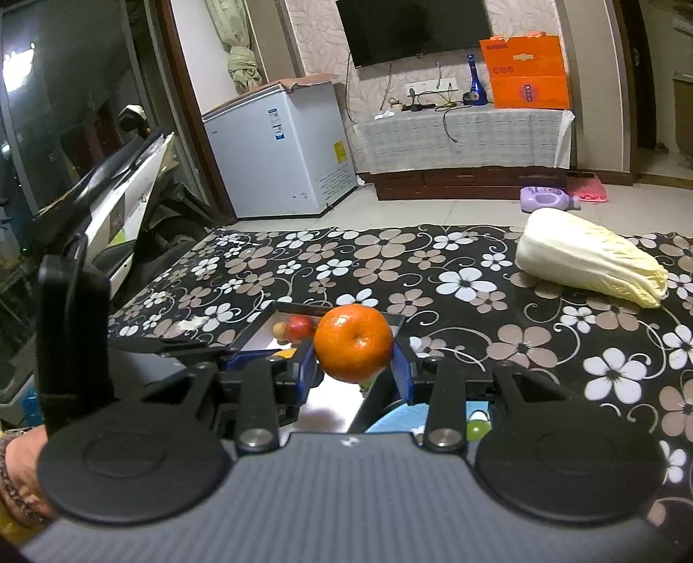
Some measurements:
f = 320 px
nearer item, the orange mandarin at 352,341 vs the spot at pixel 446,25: The orange mandarin at 352,341
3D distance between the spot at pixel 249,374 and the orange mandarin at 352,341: 0.05 m
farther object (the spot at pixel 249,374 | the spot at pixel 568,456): The spot at pixel 249,374
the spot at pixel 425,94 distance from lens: 1.82 m
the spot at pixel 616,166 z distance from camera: 1.42 m
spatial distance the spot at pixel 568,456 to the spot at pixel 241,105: 2.12 m
